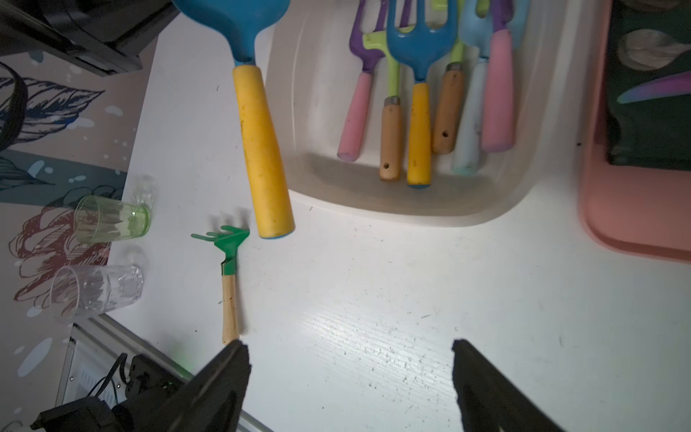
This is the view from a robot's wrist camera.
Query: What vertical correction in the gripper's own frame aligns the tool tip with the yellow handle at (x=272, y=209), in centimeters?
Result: Move the gripper 2.7 centimeters up.
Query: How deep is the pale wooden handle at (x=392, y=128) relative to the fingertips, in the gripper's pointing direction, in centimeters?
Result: Around 22.2 centimeters forward.
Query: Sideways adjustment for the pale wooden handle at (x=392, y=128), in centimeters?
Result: It comes to 5.0 centimeters right.
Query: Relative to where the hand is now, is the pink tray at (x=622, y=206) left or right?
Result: Easy: right.
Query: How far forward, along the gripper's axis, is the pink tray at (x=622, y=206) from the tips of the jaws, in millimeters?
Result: Around 137 millimeters to go.
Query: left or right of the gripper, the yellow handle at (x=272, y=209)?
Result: Left, I think.
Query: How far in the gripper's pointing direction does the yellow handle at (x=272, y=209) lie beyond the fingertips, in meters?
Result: Looks like 0.065 meters.
